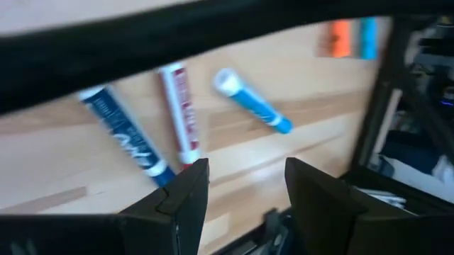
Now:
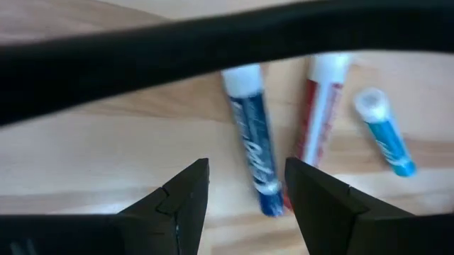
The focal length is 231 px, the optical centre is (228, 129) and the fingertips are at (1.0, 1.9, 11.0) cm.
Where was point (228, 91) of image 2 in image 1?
[79, 96]
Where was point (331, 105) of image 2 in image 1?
[181, 88]
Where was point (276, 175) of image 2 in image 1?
[157, 156]
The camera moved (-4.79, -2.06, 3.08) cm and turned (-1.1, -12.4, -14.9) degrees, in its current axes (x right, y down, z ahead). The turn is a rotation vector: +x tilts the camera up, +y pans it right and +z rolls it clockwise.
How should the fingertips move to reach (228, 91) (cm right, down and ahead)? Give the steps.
Match in image 1: (79, 96)
Lens distortion: small
With the camera's turn undone = (79, 96) rotated by (1.1, 12.4, 14.9) degrees = (153, 67)
Shift in x = 153 - 228 = -75 px
Pixels from centre = 153 - 228 = -75 px
Depth = (focal length * move right - pixels from centre * move ahead) / shift = (231 * (-4.79) - (-75) * 3.08) / (-75) = (-1106.49 - (-231)) / (-75) = -875.49 / (-75) = 11.7 cm
Right of the camera = (x - centre x) * depth / focal length = (228 - 228) * 11.7 / 231 = 0.0 cm
Down from the camera = (y - centre y) * depth / focal length = (91 - 129) * 11.7 / 231 = -1.9 cm
Offset = (right, down, depth) - fingertips = (0.0, -1.9, 11.7) - (1.0, 1.9, 11.0) = (-1.0, -3.8, 0.7) cm
Between the fingers? no
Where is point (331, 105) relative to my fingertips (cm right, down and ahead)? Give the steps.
Match in image 1: (181, 88)
Lens distortion: small
With the camera's turn undone = (181, 88) rotated by (1.1, 12.4, 14.9) degrees = (243, 80)
Shift in x = 243 - 331 = -88 px
Pixels from centre = 243 - 228 = 15 px
Depth = (focal length * move right - pixels from centre * move ahead) / shift = (231 * (-4.79) - 15 * 3.08) / (-88) = (-1106.49 - 46.2) / (-88) = -1152.69 / (-88) = 13.1 cm
Right of the camera = (x - centre x) * depth / focal length = (331 - 228) * 13.1 / 231 = 5.8 cm
Down from the camera = (y - centre y) * depth / focal length = (105 - 129) * 13.1 / 231 = -1.4 cm
Offset = (right, down, depth) - fingertips = (5.8, -1.4, 13.1) - (1.0, 1.9, 11.0) = (4.8, -3.3, 2.1) cm
Between the fingers? no
